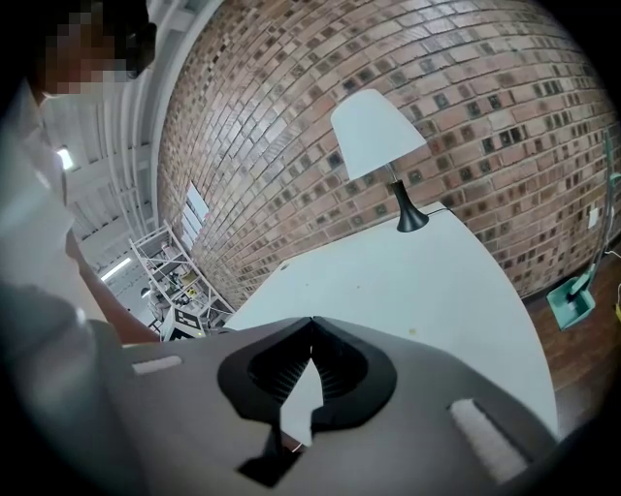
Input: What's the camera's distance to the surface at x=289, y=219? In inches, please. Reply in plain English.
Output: From the viewpoint of this photo, the surface at x=289, y=219 is 28.0in away.
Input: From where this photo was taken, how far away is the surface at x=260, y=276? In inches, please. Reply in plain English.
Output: Measured from the camera, the surface at x=260, y=276 is 44.4in away.
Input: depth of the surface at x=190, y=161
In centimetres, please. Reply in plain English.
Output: The surface at x=190, y=161 lies at roughly 81.6cm from the camera.
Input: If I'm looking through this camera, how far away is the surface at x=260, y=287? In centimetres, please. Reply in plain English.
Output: The depth of the surface at x=260, y=287 is 70.0cm.
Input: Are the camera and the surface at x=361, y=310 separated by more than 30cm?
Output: No
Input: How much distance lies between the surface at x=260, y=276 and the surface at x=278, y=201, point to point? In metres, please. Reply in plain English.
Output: The surface at x=260, y=276 and the surface at x=278, y=201 sit about 0.691m from each other.
